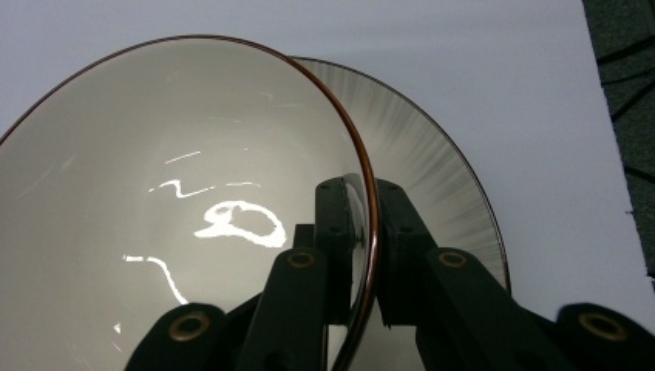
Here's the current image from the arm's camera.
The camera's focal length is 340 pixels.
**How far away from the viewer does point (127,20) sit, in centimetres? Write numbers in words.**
Twenty-one centimetres

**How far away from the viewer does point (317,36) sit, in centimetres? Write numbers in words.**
Eighteen centimetres

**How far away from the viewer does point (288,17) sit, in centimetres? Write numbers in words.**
Nineteen centimetres

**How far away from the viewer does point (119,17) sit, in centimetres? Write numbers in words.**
Twenty-one centimetres

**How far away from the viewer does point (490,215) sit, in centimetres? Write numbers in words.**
Eleven centimetres

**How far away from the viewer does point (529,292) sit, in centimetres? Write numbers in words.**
Thirteen centimetres

